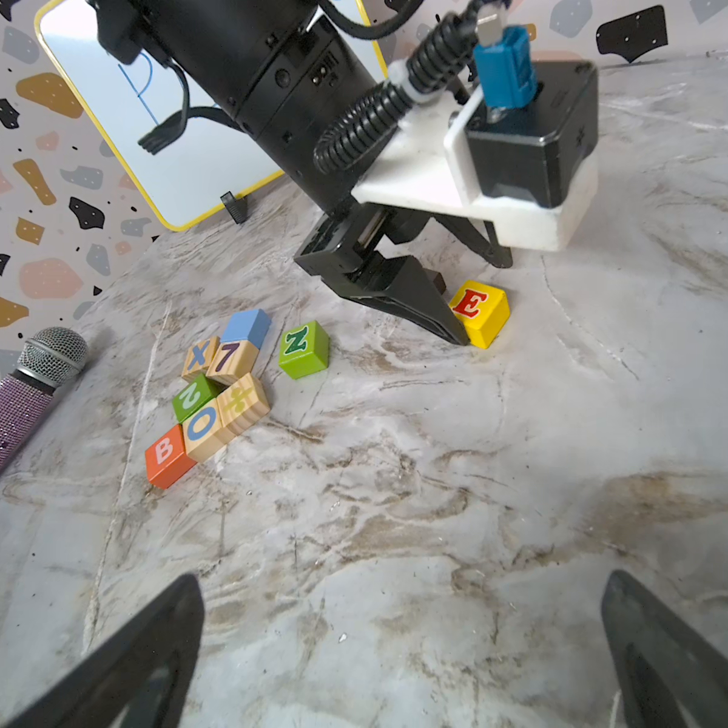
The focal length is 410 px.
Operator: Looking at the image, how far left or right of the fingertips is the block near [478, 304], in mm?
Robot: 42 mm right.
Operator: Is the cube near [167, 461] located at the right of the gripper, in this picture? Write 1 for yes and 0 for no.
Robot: 0
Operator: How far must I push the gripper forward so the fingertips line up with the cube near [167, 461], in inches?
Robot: Around 6.0 in.
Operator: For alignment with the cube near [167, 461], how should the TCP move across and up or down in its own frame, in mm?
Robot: 161 mm left, then 90 mm down.
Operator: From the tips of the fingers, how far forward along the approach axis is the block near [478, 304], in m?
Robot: Around 0.163 m.
